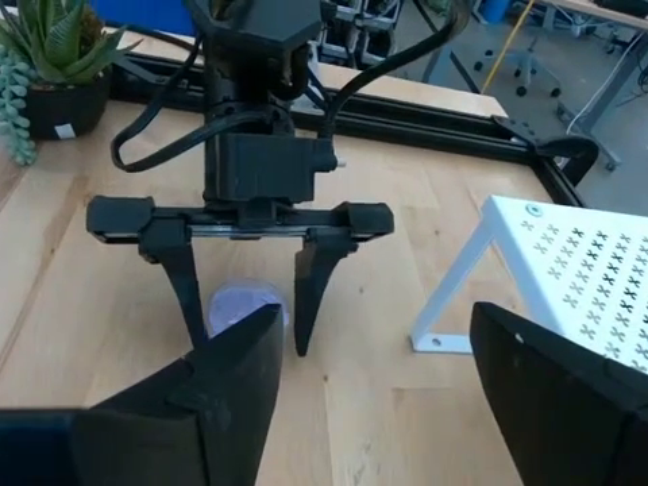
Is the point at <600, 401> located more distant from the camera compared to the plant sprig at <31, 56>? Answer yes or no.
No
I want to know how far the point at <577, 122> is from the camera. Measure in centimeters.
264.1 cm
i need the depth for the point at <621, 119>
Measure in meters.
3.026 m
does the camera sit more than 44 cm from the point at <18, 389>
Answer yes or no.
No
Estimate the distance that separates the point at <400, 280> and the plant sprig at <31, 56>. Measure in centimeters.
32.9 cm
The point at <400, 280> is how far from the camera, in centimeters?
36.4 cm
